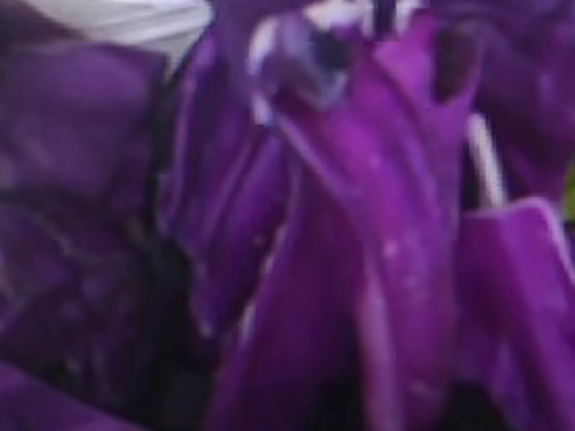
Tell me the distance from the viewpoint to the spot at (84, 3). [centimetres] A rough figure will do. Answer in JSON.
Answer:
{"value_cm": 13}
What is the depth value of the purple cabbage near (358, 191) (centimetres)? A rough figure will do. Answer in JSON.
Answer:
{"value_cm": 10}
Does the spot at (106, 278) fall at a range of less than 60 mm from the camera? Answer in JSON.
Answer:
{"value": false}
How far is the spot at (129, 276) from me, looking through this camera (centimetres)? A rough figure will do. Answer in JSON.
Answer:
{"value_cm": 12}
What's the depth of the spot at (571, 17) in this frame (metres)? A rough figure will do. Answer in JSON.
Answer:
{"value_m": 0.10}
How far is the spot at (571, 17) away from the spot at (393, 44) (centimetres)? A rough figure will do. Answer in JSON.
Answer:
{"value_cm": 2}
